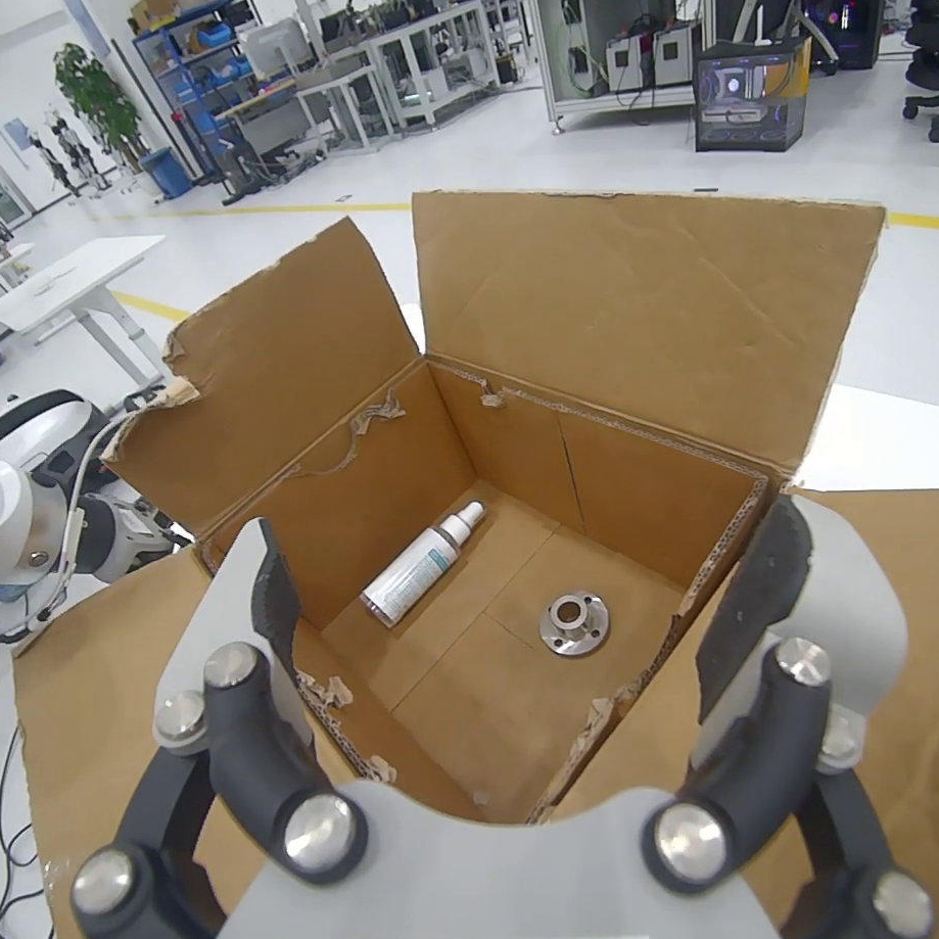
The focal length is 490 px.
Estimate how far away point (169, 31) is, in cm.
426.5
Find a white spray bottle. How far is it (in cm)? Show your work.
Location: (422, 572)
Endpoints: (374, 613), (483, 504)
Size in pixels = √((483 - 374)² + (613 - 504)²) = 154 px
Actual size ≈ 13.8 cm
Distance from the camera = focal length · actual size / size in pixels = 490 · 13.8 / 154 = 43.9 cm
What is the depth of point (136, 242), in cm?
173.5
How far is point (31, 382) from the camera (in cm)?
279.4
